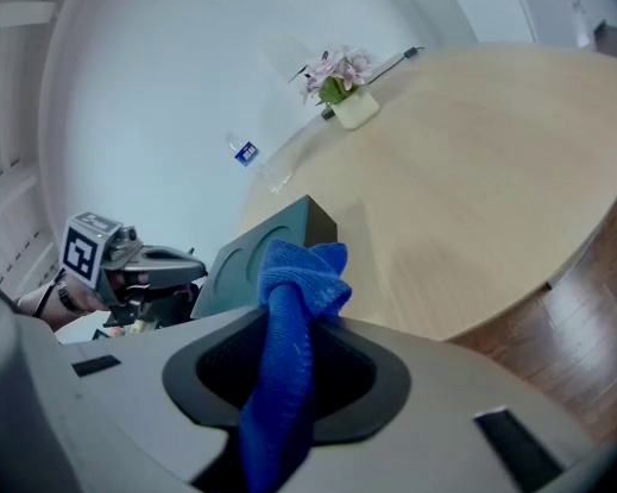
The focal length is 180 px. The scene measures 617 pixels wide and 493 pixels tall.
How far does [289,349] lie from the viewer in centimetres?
8.3

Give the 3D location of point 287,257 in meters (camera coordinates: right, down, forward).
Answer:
(-0.013, 0.007, 0.110)

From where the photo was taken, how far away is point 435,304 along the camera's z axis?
0.431ft

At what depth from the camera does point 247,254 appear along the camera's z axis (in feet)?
0.813

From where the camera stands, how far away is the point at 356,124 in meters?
0.383

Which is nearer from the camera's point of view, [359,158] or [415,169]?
[415,169]

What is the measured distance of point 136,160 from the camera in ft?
2.781

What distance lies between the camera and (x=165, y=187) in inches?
40.58

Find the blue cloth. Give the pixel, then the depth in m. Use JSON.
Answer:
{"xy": [300, 283], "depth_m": 0.098}

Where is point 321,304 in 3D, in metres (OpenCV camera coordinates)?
(0.007, 0.031, 0.095)

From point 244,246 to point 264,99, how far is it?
886 millimetres

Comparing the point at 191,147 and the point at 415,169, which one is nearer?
the point at 415,169

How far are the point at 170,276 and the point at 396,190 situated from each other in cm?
31.5

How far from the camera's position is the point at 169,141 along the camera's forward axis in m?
0.807

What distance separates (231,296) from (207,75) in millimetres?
1085

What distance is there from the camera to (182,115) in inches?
28.01

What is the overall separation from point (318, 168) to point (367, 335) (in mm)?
413

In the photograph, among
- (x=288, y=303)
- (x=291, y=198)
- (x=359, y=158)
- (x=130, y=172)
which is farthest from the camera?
(x=130, y=172)
